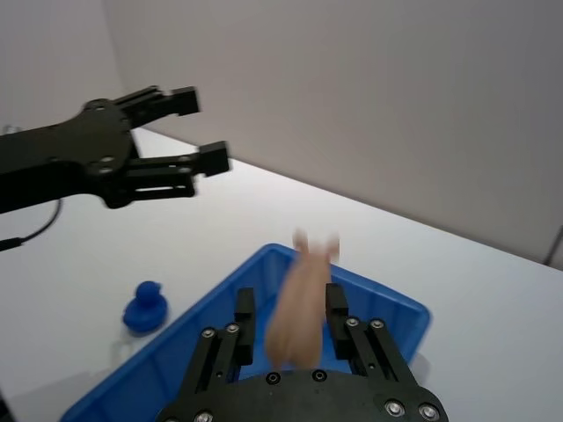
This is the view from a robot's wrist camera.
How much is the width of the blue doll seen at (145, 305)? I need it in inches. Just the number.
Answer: 1.7
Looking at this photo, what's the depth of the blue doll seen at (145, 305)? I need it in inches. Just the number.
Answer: 14.6
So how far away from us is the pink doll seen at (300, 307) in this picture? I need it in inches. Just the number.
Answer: 6.4
